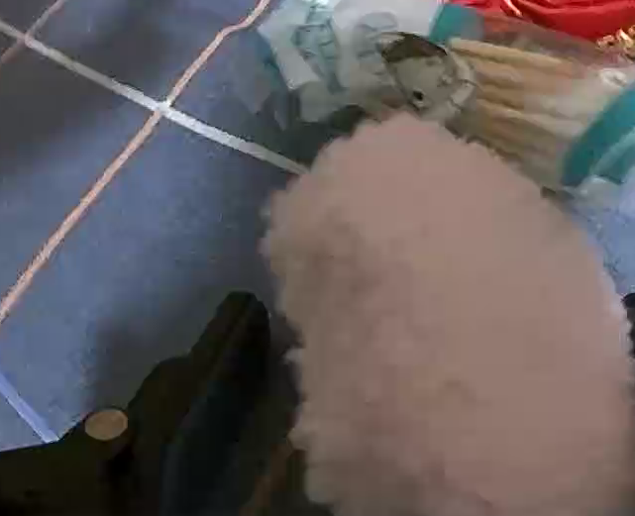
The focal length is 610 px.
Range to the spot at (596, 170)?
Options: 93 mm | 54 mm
93 mm
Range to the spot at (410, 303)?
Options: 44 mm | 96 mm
96 mm
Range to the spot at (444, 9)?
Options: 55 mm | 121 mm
121 mm
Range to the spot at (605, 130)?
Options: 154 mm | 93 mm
93 mm
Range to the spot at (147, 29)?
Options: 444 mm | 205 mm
205 mm
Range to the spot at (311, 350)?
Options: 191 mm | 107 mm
107 mm
